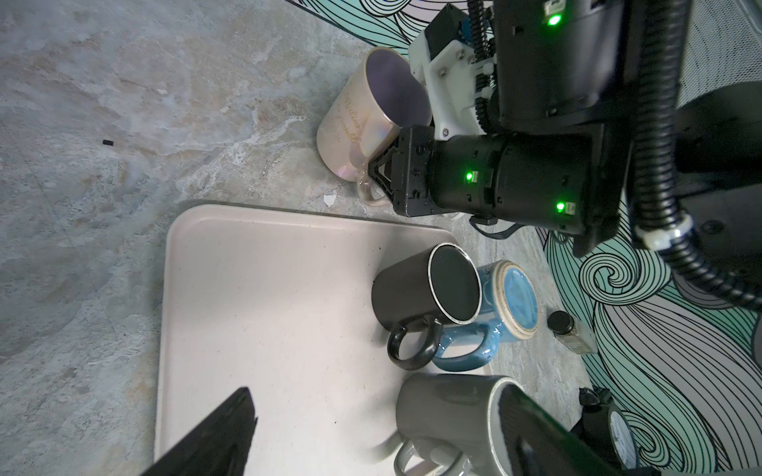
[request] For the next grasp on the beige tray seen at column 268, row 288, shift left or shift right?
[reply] Left
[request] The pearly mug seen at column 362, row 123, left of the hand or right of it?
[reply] Left
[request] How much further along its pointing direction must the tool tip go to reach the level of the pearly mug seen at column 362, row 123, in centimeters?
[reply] ~22.8 cm
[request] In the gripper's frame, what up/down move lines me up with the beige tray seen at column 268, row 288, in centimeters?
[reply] Down 6.7 cm
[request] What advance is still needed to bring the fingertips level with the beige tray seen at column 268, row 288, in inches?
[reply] ~6.0 in
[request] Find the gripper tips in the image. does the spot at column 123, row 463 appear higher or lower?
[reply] Lower
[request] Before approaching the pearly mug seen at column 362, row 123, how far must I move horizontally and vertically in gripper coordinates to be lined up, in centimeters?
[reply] Left 1.3 cm, then up 6.7 cm
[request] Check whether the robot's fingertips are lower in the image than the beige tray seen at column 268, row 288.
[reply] Yes
